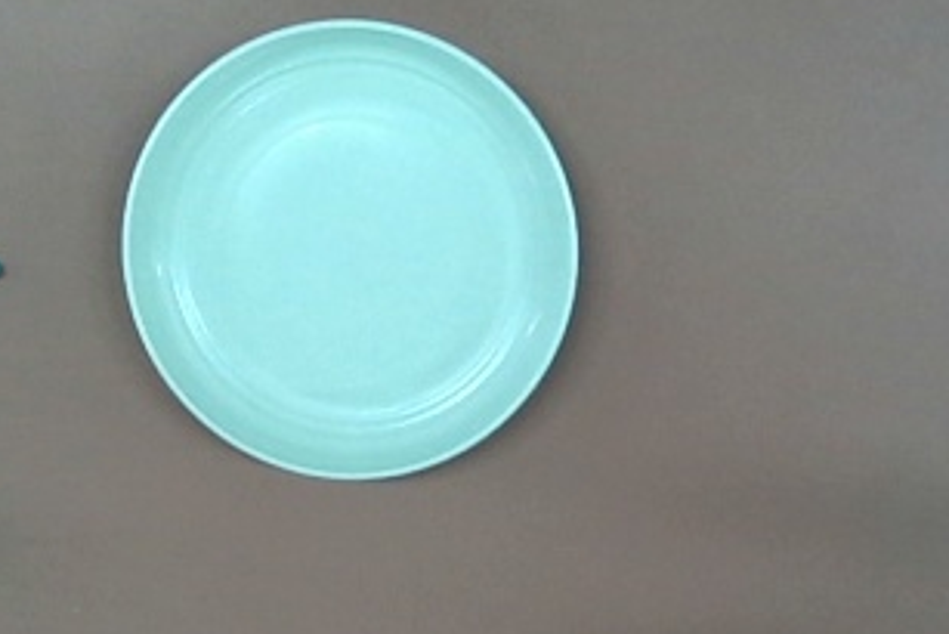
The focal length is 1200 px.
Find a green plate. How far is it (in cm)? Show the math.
Pixel: (350, 245)
Edges: (350, 20), (350, 480)
Apparent size = 480 - 20 = 460 px
Physical size ≈ 20.1 cm
Depth = focal length · physical size / apparent size = 1200 · 20.1 / 460 = 52.4 cm
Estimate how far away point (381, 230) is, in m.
0.539
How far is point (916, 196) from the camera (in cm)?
53.3
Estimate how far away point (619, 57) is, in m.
0.522
